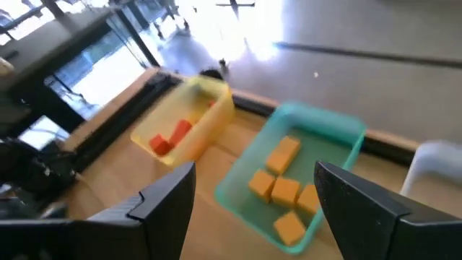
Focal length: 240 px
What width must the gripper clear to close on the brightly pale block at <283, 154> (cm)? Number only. 3.1
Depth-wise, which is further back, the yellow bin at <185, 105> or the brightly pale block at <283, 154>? yellow bin
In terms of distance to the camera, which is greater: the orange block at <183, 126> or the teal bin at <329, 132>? orange block
